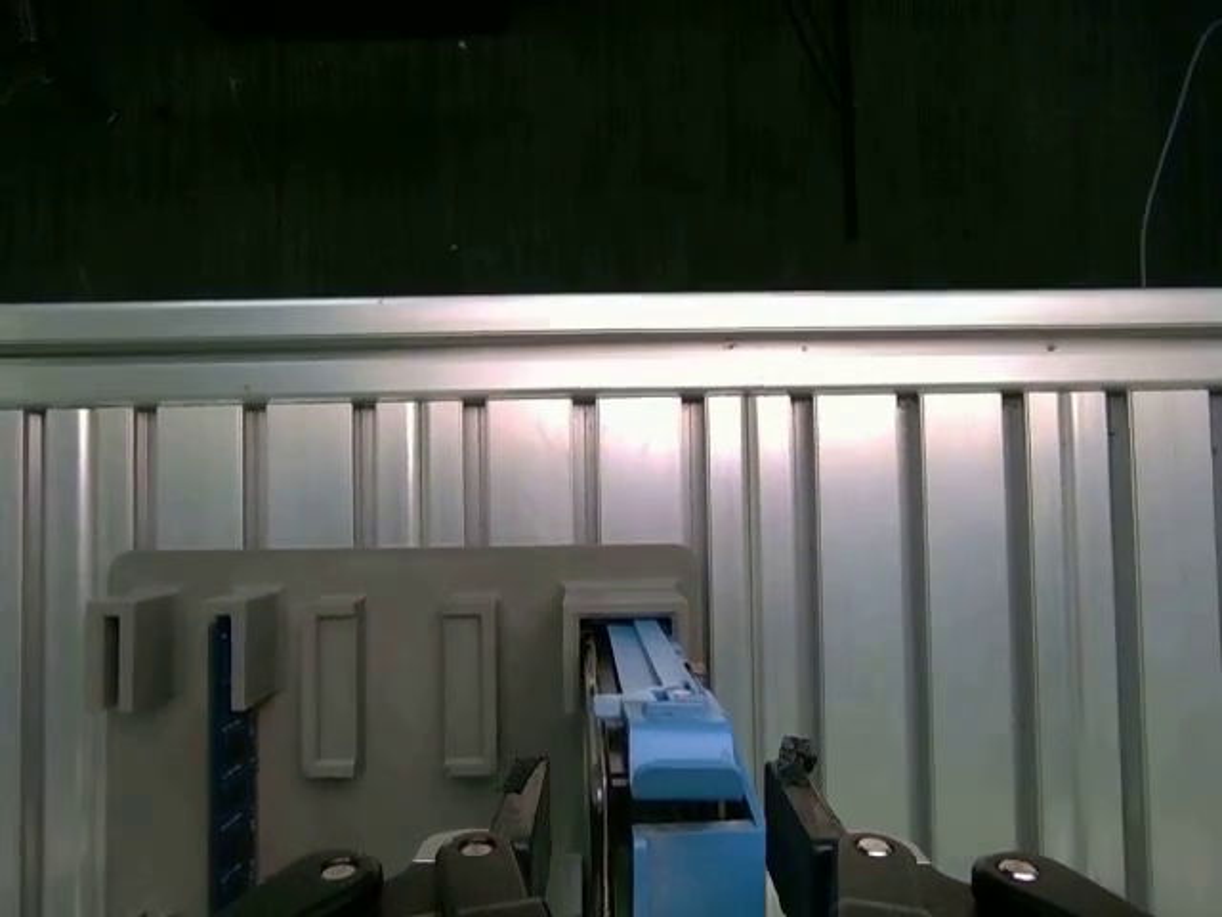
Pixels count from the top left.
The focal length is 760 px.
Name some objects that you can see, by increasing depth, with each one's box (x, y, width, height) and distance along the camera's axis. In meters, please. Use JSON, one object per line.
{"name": "dark blue strip", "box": [208, 617, 50, 296], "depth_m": 0.243}
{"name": "gray plastic holder", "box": [90, 546, 615, 371], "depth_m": 0.258}

